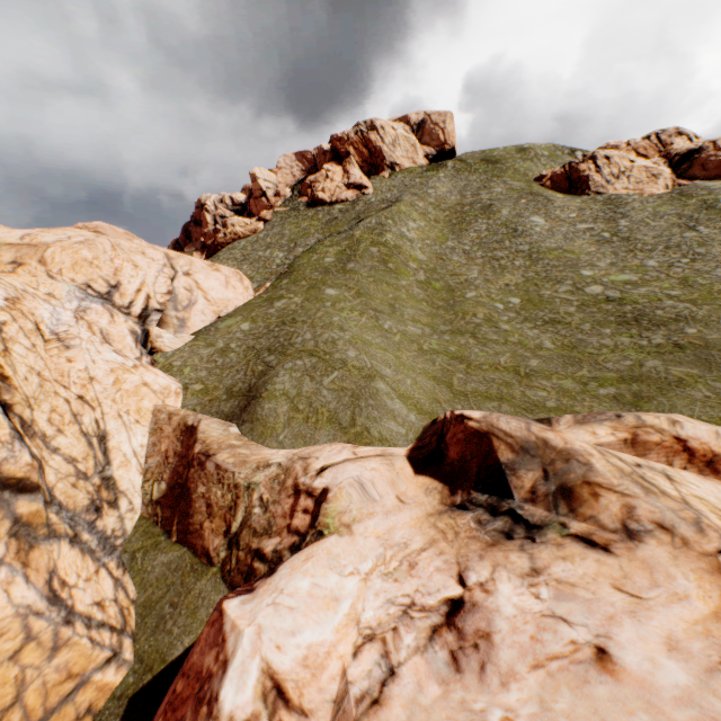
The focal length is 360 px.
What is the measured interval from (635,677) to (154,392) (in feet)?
67.2

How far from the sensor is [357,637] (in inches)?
297

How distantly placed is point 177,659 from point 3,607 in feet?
14.8

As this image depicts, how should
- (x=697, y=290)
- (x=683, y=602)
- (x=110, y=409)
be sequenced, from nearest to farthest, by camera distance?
(x=683, y=602), (x=110, y=409), (x=697, y=290)

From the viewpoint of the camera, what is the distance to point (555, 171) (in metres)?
53.3

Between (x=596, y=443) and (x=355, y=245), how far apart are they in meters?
29.2

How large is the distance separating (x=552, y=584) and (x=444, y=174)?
69906mm

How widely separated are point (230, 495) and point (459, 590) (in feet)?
28.5

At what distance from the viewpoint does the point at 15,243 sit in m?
19.8

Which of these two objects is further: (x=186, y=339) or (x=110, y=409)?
(x=186, y=339)

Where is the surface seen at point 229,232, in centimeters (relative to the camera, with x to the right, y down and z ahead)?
(-2236, -2178, 6141)

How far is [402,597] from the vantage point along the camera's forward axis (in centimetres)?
840

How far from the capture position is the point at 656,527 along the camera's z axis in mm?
8695

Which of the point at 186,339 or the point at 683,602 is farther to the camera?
the point at 186,339

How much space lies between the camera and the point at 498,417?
1322 cm

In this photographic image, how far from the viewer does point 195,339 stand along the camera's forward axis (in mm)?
25531

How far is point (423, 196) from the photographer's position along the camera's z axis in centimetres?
5638

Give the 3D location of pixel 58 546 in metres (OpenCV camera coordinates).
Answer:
(-8.73, 5.38, 10.41)

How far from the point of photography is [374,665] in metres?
7.04

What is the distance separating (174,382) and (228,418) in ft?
17.1

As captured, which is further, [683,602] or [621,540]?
[621,540]

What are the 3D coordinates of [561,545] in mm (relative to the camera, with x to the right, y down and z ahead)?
(5073, 4675, 9094)

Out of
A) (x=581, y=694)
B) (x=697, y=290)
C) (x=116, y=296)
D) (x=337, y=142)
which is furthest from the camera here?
(x=337, y=142)
